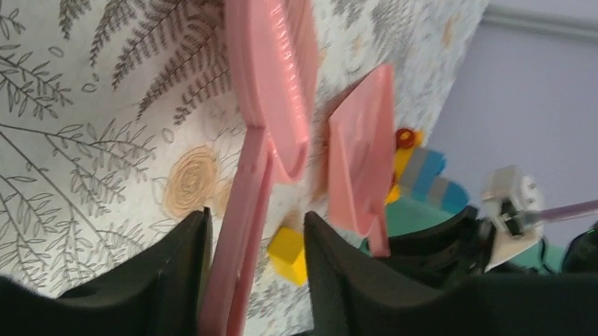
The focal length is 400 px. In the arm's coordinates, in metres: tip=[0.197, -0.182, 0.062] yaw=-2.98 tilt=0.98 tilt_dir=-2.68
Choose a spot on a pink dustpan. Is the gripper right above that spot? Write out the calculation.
Pink dustpan: at (362, 116)
Where the gripper would land: (153, 161)
Gap right in the picture ≈ 0.228 m
Gap up in the picture ≈ -0.078 m (measured in the arm's xy plane; from this camera angle, the point appears above the landing spot)
Picture right, in the arm's axes = (cos(yaw), sin(yaw)) = (cos(-2.98), sin(-2.98)) = (-0.987, -0.161)
Picture up, in the arm's axes = (-sin(yaw), cos(yaw)) = (0.161, -0.987)
Move = gap right · picture right + gap up · picture up = 0.228 · (-0.987, -0.161) + (-0.078) · (0.161, -0.987) = (-0.238, 0.040) m
New position = tip + move = (0.197, -0.182) + (-0.238, 0.040) = (-0.041, -0.142) m
Distance to move = √((-0.238)² + 0.040²) = 0.241 m
Lined up (within 0.02 m)? 0.241 ≥ 0.02, so no
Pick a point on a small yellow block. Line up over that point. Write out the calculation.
Small yellow block: at (286, 245)
Where the gripper would land: (153, 161)
Gap right in the picture ≈ 0.097 m
Gap up in the picture ≈ -0.131 m
Picture right, in the arm's axes = (cos(yaw), sin(yaw)) = (cos(-2.98), sin(-2.98)) = (-0.987, -0.161)
Picture up, in the arm's axes = (-sin(yaw), cos(yaw)) = (0.161, -0.987)
Move = gap right · picture right + gap up · picture up = 0.097 · (-0.987, -0.161) + (-0.131) · (0.161, -0.987) = (-0.117, 0.114) m
New position = tip + move = (0.197, -0.182) + (-0.117, 0.114) = (0.080, -0.068) m
Distance to move = √((-0.117)² + 0.114²) = 0.163 m
Lined up already (within 0.02 m)? 0.163 ≥ 0.02, so no
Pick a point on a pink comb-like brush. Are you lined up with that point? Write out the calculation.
Pink comb-like brush: at (270, 28)
Where the gripper would land: (153, 161)
Gap right in the picture ≈ 0.046 m
Gap up in the picture ≈ 0.052 m
Picture right, in the arm's axes = (cos(yaw), sin(yaw)) = (cos(-2.98), sin(-2.98)) = (-0.987, -0.161)
Picture up, in the arm's axes = (-sin(yaw), cos(yaw)) = (0.161, -0.987)
Move = gap right · picture right + gap up · picture up = 0.046 · (-0.987, -0.161) + 0.052 · (0.161, -0.987) = (-0.037, -0.059) m
New position = tip + move = (0.197, -0.182) + (-0.037, -0.059) = (0.160, -0.241) m
Distance to move = √((-0.037)² + (-0.059)²) = 0.070 m
Lined up (within 0.02 m)? 0.070 ≥ 0.02, so no
